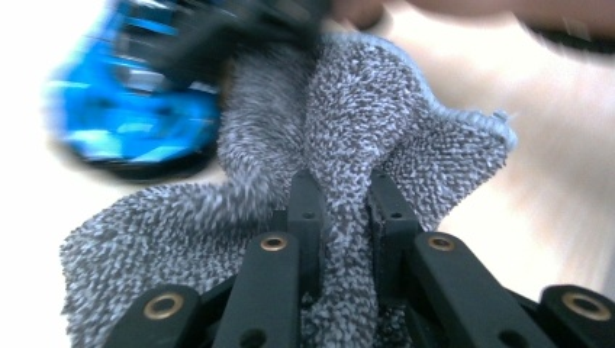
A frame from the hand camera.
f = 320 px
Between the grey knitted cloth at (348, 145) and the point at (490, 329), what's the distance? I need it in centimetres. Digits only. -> 5.8
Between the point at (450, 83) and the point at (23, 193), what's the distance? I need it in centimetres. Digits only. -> 27.1
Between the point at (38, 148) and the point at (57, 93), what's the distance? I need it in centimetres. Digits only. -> 2.7
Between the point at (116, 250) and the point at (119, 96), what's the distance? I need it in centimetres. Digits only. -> 8.3
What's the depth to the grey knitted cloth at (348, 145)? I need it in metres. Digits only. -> 0.093
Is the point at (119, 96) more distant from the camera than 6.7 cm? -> Yes.
